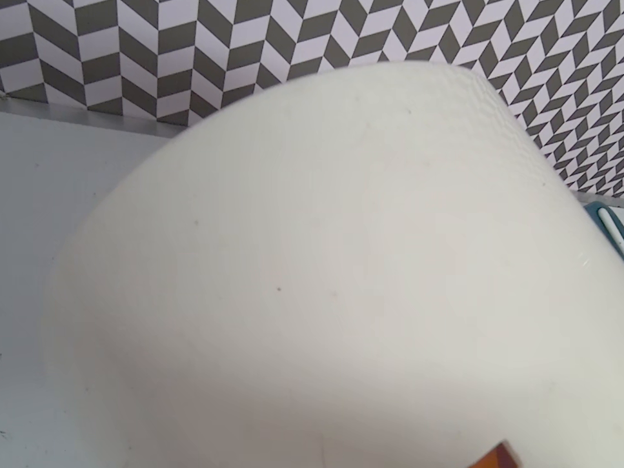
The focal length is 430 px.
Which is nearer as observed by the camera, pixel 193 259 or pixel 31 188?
pixel 193 259

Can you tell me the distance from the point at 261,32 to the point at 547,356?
14.21 inches

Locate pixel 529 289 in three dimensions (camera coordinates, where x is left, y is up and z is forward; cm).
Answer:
(-6.2, -1.5, 11.4)

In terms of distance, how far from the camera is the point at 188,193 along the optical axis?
13.7 centimetres

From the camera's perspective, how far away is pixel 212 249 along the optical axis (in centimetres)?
12.9

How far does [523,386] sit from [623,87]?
564 millimetres

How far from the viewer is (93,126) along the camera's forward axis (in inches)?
16.59

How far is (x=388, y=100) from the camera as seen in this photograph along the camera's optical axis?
148 mm

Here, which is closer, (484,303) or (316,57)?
(484,303)

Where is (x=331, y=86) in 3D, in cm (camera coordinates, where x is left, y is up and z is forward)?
(-0.8, 4.3, 14.8)

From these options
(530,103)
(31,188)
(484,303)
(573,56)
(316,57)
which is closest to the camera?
(484,303)

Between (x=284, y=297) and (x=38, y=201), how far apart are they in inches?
12.04

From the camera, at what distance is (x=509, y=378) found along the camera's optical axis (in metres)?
0.099

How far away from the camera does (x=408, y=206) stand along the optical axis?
0.429 feet

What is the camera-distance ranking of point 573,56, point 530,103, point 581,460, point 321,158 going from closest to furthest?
point 581,460 < point 321,158 < point 573,56 < point 530,103

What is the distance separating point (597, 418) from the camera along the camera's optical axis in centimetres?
9.6

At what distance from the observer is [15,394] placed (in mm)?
282

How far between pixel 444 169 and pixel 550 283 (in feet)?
0.153

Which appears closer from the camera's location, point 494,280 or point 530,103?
point 494,280

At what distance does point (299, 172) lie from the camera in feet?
0.445

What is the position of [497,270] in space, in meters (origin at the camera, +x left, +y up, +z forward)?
(-0.053, -0.010, 0.116)

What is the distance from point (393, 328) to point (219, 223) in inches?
2.24

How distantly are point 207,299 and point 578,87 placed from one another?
538 mm
